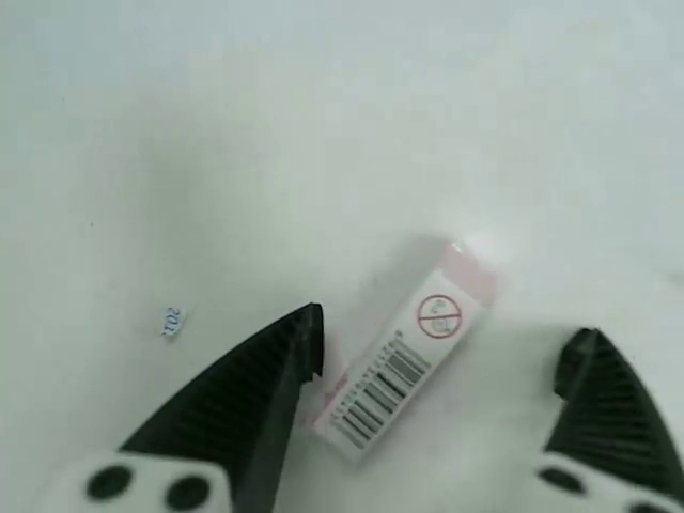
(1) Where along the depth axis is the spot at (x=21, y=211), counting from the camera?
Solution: 17.0 cm
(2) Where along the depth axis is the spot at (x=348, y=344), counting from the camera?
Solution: 13.9 cm
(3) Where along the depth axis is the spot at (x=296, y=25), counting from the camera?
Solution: 13.4 cm
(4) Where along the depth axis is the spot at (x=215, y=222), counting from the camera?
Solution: 14.7 cm
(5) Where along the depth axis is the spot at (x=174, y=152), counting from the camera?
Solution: 14.9 cm
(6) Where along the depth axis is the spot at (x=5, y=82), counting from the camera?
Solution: 16.9 cm
